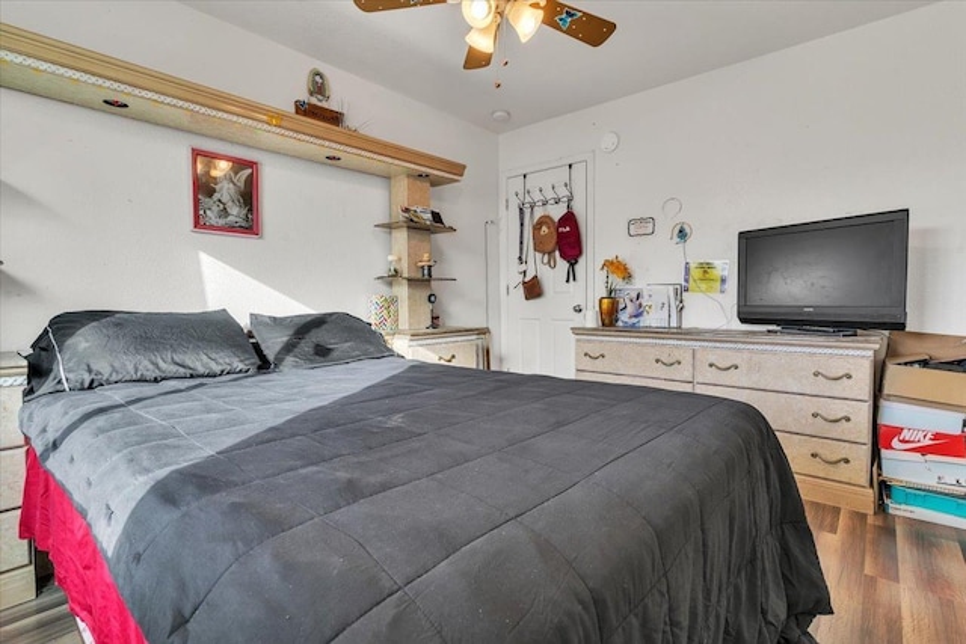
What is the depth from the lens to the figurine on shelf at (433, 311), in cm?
375.4
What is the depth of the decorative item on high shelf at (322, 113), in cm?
304.1
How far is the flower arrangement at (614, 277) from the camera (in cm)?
382.4
